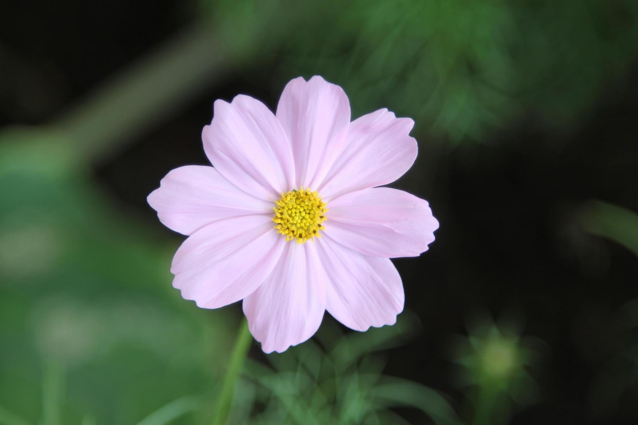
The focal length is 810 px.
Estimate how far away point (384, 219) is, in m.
0.20
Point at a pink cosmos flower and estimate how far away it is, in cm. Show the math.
Position in the image: (296, 214)
Endpoints: (176, 255), (411, 165)
Apparent size = sqrt((411 - 176)^2 + (255 - 165)^2) = 252 px
True size ≈ 6.1 cm
Distance from the camera = focal length * true size / apparent size = 810 * 6.1 / 252 = 19.6 cm
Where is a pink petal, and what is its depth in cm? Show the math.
Position in the image: (200, 199)
Endpoints: (148, 197), (271, 204)
Apparent size = sqrt((271 - 148)^2 + (204 - 197)^2) = 123 px
True size ≈ 2.9 cm
Distance from the camera = focal length * true size / apparent size = 810 * 2.9 / 123 = 19.1 cm
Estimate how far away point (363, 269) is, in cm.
19.9
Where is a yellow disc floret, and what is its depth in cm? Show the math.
Position in the image: (300, 214)
Endpoints: (288, 240), (309, 188)
Apparent size = sqrt((309 - 288)^2 + (240 - 188)^2) = 56 px
True size ≈ 1.4 cm
Distance from the camera = focal length * true size / apparent size = 810 * 1.4 / 56 = 20.2 cm
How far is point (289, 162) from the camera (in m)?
0.20
